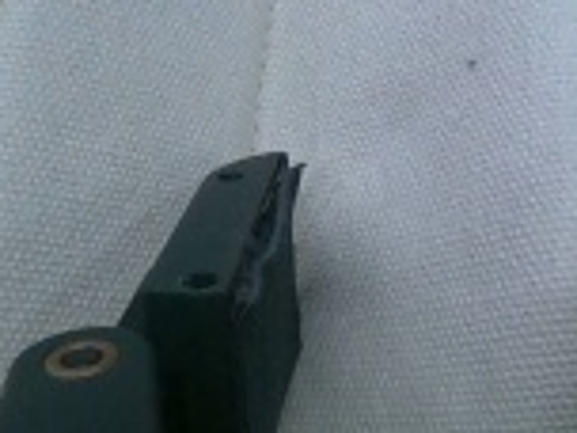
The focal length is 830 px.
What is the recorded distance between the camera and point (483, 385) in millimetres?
92

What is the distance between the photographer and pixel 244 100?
135mm

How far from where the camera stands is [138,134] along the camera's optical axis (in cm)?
12.8

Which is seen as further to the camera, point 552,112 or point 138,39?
point 138,39

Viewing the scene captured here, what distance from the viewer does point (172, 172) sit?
12.7cm

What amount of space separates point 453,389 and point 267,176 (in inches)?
1.35

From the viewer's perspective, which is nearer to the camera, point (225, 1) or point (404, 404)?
point (404, 404)

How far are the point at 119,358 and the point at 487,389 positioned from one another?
0.042 m

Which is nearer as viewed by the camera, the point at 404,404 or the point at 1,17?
the point at 404,404

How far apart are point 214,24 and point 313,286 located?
50 mm

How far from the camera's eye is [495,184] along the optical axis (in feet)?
0.330

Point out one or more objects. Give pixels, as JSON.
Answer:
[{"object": "pencil case", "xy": [358, 13]}]

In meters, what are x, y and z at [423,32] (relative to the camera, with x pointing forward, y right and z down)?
(0.118, 0.020, -0.027)

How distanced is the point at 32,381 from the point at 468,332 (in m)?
0.049

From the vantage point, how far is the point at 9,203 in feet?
0.393

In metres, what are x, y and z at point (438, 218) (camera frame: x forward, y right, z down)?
(0.104, 0.019, 0.000)

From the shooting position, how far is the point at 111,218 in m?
0.122

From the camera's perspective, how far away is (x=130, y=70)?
131mm
